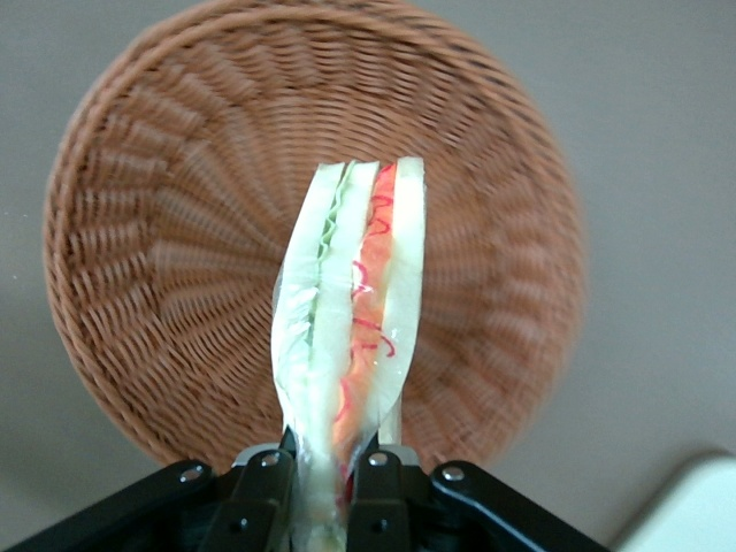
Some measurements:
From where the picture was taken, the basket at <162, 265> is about 28.5 centimeters away.
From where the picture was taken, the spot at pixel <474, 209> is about 27.3 centimeters away.
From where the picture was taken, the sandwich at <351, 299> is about 14.2 centimeters away.
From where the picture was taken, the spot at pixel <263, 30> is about 22.0 centimeters away.
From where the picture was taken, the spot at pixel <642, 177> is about 27.8 centimeters away.
